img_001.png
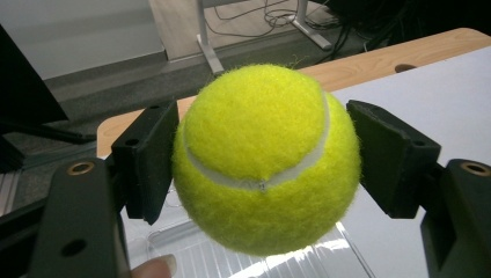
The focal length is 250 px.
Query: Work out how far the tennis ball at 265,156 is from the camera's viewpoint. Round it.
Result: about 0.08m
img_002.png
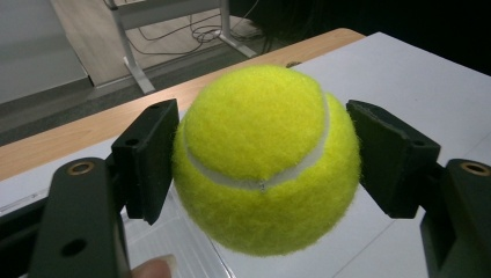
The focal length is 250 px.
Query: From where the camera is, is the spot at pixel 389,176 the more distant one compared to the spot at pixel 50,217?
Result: yes
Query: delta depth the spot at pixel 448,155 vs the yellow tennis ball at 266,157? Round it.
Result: about 0.26m
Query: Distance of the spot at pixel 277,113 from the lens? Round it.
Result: about 0.08m
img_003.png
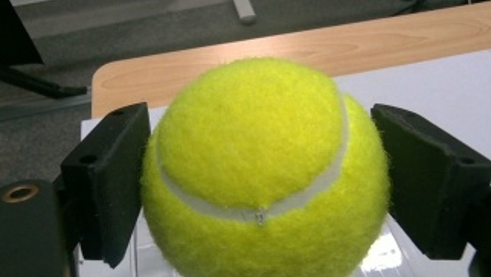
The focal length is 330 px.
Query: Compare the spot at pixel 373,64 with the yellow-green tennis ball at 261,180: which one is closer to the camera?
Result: the yellow-green tennis ball at 261,180
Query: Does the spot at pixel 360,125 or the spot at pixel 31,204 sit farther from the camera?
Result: the spot at pixel 360,125
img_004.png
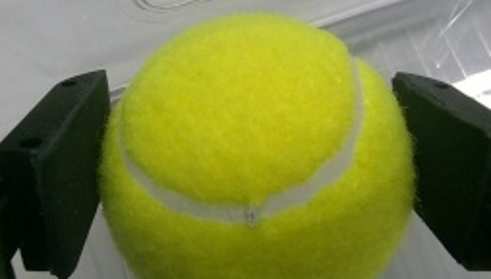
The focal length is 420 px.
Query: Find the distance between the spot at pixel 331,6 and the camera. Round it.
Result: about 0.15m
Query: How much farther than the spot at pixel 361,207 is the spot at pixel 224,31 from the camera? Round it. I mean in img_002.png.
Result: about 1.65m
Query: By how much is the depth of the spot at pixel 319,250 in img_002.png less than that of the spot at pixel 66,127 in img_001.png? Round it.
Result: 1.04m
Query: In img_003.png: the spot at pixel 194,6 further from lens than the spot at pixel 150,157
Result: yes
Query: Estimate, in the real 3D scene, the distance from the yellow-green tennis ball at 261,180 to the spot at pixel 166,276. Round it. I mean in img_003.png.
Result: about 0.16m
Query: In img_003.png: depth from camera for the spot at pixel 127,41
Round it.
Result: about 1.40m
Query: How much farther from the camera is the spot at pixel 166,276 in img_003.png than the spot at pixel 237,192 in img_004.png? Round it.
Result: 0.13m
